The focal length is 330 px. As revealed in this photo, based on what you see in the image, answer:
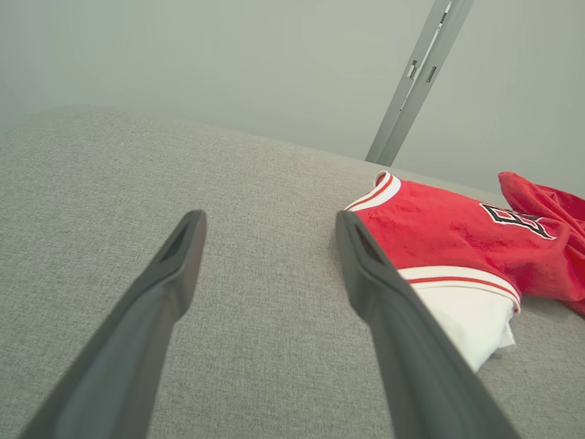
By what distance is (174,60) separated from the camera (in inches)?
26.57

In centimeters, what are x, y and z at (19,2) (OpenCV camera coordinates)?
(-56.6, -45.2, 57.8)

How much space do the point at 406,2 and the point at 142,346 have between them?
0.793 metres

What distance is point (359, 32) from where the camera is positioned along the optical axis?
0.675m

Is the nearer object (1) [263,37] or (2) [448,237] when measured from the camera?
(2) [448,237]

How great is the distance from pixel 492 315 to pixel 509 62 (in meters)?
0.716

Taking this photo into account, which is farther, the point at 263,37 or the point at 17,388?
the point at 263,37

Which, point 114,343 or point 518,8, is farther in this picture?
point 518,8

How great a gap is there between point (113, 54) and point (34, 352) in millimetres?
702

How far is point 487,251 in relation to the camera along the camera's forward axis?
28.6 cm

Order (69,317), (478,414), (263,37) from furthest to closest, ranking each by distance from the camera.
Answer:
1. (263,37)
2. (69,317)
3. (478,414)

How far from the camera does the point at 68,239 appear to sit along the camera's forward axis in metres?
0.226

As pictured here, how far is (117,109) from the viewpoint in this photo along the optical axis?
44.1 centimetres

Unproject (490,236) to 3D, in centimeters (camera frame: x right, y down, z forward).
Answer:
(16.4, 1.3, 28.7)

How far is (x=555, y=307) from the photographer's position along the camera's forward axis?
12.89 inches

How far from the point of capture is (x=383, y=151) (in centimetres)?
84.1

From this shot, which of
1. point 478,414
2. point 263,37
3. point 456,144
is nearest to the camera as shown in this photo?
point 478,414

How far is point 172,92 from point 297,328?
671mm

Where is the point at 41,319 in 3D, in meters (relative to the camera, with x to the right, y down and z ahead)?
(-0.149, 0.060, 0.179)

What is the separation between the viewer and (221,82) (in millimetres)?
712

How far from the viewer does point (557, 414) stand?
9.47 inches

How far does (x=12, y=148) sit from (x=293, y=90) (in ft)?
1.860

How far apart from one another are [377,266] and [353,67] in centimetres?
73.0
